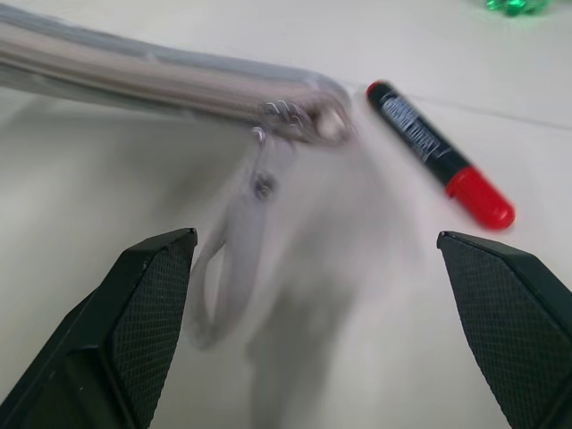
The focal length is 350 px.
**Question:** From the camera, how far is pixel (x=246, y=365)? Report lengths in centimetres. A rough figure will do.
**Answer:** Around 14 cm.

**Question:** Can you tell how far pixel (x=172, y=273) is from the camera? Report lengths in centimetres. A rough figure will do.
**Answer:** Around 8 cm.

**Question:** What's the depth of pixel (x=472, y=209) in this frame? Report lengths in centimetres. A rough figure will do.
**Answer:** Around 20 cm.

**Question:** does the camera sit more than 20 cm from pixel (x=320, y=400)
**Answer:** No.

